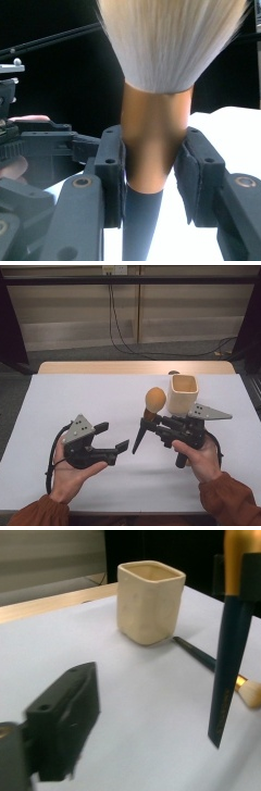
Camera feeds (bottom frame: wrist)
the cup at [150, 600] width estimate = 9.8 cm
